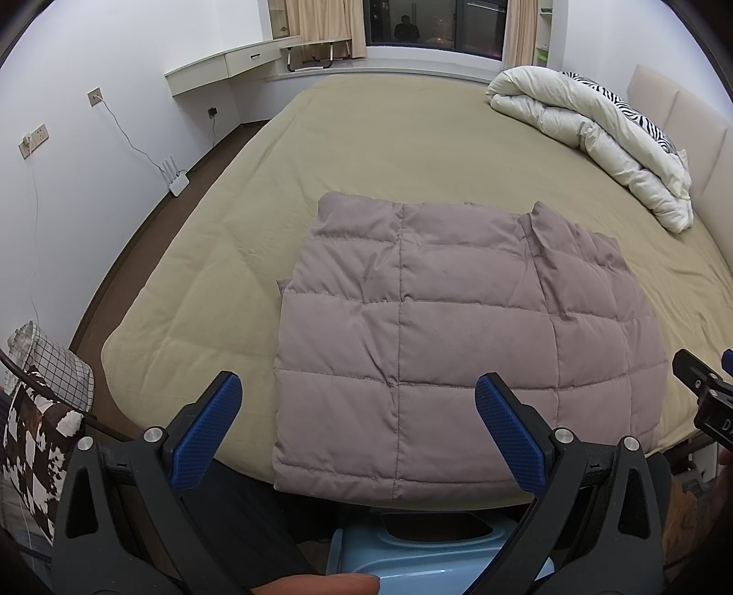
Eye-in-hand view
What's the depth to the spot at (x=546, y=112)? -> Somewhere near 25.3 in.
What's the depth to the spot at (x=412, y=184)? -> Somewhere near 16.6 in.
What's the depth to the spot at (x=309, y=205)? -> Somewhere near 14.8 in.
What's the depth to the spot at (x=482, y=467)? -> Somewhere near 6.8 in.
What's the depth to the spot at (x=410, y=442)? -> Somewhere near 7.4 in.
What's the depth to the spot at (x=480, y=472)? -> Somewhere near 6.7 in.
